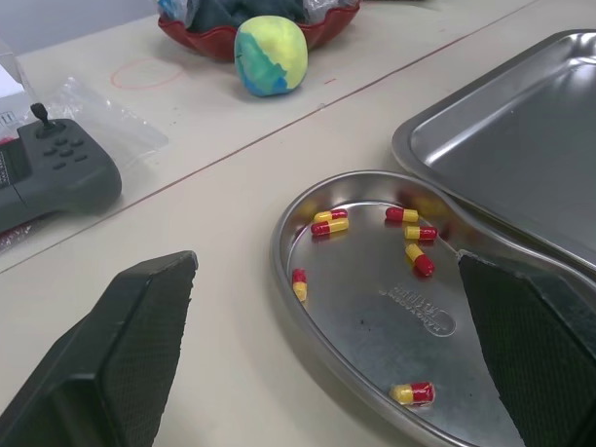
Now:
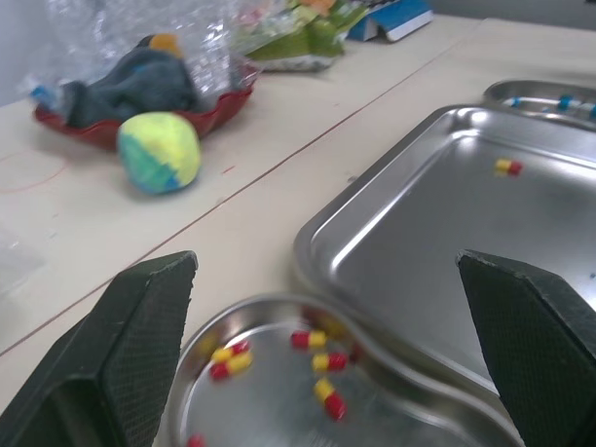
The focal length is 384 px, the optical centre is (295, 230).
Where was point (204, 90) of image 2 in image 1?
[313, 3]
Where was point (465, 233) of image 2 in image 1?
[570, 148]
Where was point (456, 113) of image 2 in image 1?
[578, 38]
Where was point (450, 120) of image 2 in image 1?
[570, 45]
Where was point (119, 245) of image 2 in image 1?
[231, 133]
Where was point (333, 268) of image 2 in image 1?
[429, 164]
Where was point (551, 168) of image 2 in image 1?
out of view
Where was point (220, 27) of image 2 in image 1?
out of view
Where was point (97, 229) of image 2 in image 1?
[212, 120]
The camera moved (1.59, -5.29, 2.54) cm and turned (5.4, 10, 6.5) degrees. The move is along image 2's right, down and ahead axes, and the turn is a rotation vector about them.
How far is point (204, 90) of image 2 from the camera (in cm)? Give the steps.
In image 1: (313, 3)
Lens distortion: small
Without the rotation = (313, 3) rotated by (-5.4, -10, -6.5) degrees = (224, 50)
Shift in y = 50 − 90 = -40 px
Pixels from centre = 50 − 230 = -180 px
Depth = (focal length × move down − pixels from centre × move ahead) ÷ shift = (384 × (-5.29) − (-180) × 2.54) ÷ (-40) = (-2031.36 − (-457.2)) ÷ (-40) = -1574.16 ÷ (-40) = 39.4 cm
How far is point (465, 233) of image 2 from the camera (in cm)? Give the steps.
In image 1: (570, 148)
Lens distortion: small
Without the rotation = (570, 148) rotated by (-5.4, -10, -6.5) degrees = (468, 168)
Shift in y = 168 − 233 = -65 px
Pixels from centre = 168 − 230 = -62 px
Depth = (focal length × move down − pixels from centre × move ahead) ÷ shift = (384 × (-5.29) − (-62) × 2.54) ÷ (-65) = (-2031.36 − (-157.48)) ÷ (-65) = -1873.88 ÷ (-65) = 28.8 cm
